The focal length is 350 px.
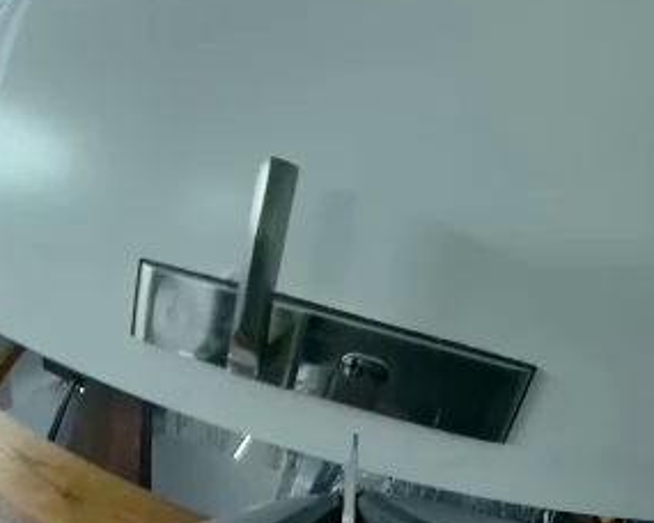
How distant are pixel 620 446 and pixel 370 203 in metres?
0.307

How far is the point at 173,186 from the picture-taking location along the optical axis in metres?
0.281

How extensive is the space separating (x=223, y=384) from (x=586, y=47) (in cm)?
40.7

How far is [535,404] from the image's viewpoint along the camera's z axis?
236mm

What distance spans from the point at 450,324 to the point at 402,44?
0.214m

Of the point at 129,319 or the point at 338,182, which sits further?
the point at 129,319

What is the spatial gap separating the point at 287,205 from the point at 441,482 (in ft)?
0.850

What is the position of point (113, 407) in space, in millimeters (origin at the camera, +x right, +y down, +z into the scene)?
(-641, 406, 882)

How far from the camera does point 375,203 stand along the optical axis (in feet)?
0.832

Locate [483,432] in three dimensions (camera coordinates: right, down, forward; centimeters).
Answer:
(12.6, 13.4, 24.0)

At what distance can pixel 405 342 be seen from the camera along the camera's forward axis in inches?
9.81

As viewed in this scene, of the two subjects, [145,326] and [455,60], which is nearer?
[455,60]

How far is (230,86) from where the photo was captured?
27.0 cm

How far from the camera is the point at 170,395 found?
28.9cm

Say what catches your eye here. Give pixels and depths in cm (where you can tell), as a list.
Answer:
- key (349, 478)
- lock plate (333, 354): 25.8 cm

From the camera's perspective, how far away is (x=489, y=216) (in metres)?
0.239

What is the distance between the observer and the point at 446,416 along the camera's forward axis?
245 millimetres
